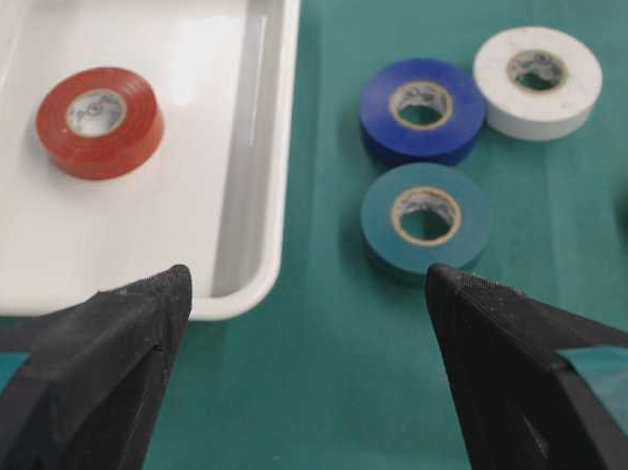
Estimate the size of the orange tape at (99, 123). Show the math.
True size ≈ 7.1 cm
Edge pixels: (42, 143), (157, 104)
Size in the image = √((157 − 42)² + (143 − 104)²) = 121 px
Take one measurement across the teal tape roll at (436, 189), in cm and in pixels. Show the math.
True size ≈ 7.1 cm
Edge pixels: (364, 239), (485, 198)
Size in the image = √((485 − 364)² + (239 − 198)²) = 128 px
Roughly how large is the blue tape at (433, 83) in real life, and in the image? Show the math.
True size ≈ 7.4 cm
Edge pixels: (360, 114), (485, 110)
Size in the image = √((485 − 360)² + (114 − 110)²) = 125 px
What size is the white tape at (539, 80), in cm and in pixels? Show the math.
True size ≈ 7.3 cm
Edge pixels: (478, 83), (601, 83)
Size in the image = 601 − 478 = 123 px
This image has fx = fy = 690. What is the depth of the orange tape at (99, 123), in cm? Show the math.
Distance from the camera = focal length × true size / size in the image = 690 × 7.1 / 121 = 40.5 cm
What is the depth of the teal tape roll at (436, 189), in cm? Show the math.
Distance from the camera = focal length × true size / size in the image = 690 × 7.1 / 128 = 38.3 cm
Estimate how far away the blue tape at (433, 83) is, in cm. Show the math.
Distance from the camera = focal length × true size / size in the image = 690 × 7.4 / 125 = 40.8 cm
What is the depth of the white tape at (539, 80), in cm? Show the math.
Distance from the camera = focal length × true size / size in the image = 690 × 7.3 / 123 = 41.0 cm
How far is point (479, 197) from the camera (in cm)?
37.7
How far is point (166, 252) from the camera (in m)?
0.39
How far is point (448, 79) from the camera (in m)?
0.42
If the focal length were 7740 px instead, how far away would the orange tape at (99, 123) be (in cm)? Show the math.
Distance from the camera = focal length × true size / size in the image = 7740 × 7.1 / 121 = 454.2 cm
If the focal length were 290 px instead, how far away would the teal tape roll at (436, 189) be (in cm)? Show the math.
Distance from the camera = focal length × true size / size in the image = 290 × 7.1 / 128 = 16.1 cm
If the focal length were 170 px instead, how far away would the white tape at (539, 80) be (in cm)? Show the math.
Distance from the camera = focal length × true size / size in the image = 170 × 7.3 / 123 = 10.1 cm
